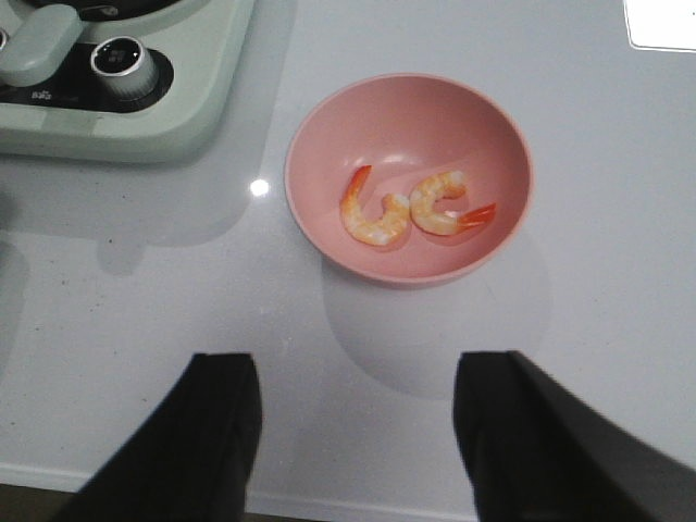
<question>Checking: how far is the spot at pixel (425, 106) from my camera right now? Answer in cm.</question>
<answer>Close to 33 cm.</answer>
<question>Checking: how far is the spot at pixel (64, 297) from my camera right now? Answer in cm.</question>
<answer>Close to 33 cm.</answer>
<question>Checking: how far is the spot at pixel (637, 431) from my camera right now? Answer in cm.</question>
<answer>Close to 29 cm.</answer>
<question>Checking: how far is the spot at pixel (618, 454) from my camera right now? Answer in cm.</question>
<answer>Close to 7 cm.</answer>
